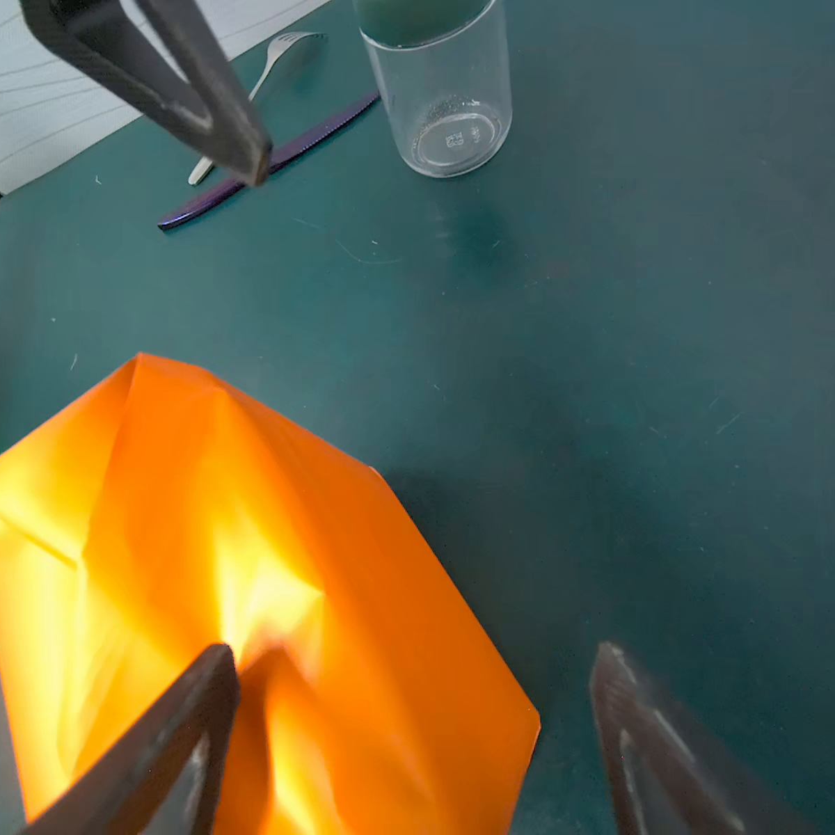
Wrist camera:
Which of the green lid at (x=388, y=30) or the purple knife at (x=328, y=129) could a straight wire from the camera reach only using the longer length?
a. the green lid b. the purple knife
b
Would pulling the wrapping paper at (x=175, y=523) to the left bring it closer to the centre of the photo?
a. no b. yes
a
